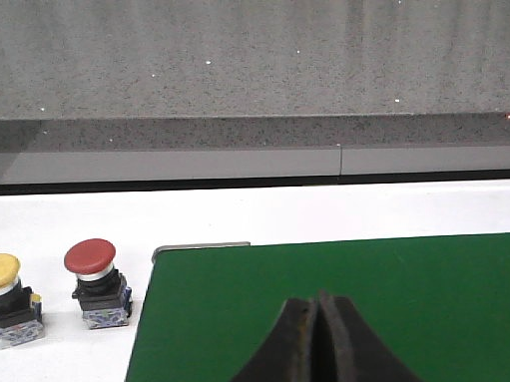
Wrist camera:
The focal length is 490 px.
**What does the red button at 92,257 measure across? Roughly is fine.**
Best guess: 38 mm.

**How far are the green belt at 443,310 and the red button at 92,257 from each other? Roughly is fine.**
I'd say 274 mm.

